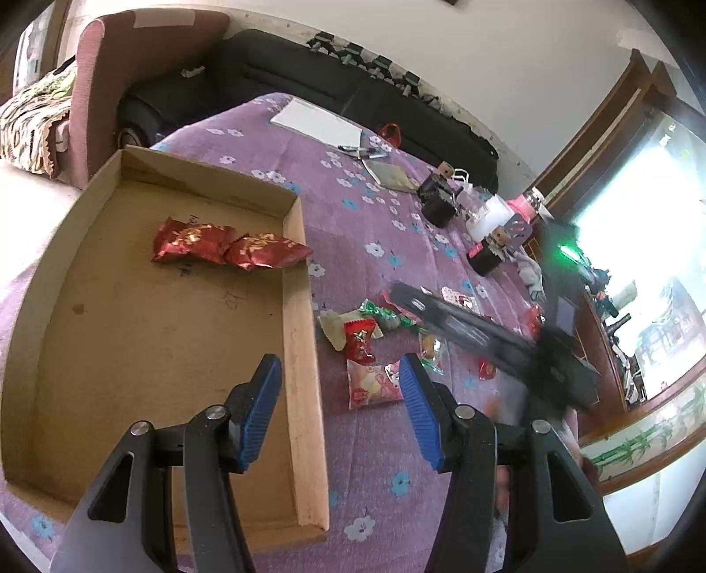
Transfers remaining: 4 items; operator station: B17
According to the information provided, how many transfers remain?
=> 4 items
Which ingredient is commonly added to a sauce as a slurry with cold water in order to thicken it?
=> Cornstarch
From where the camera stands, is the spot at pixel (x=296, y=157) or the spot at pixel (x=247, y=249) closer?
=> The spot at pixel (x=247, y=249)
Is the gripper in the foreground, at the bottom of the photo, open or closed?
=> It is open.
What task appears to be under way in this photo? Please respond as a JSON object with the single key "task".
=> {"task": "moving wrapped sweets between the table and a cardboard box"}
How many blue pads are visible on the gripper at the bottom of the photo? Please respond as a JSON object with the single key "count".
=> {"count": 2}
Estimate, in the real 3D scene, the distance from the cardboard tray at (x=305, y=309) to the purple flowered counter at (x=380, y=229). Report lengths in inches.
=> Around 8.3 in
Farther one, the cardboard tray at (x=305, y=309) or the purple flowered counter at (x=380, y=229)?
=> The purple flowered counter
depth from camera for the pink-and-white packet at (x=373, y=388)
Report lengths in inches.
=> Around 8.4 in
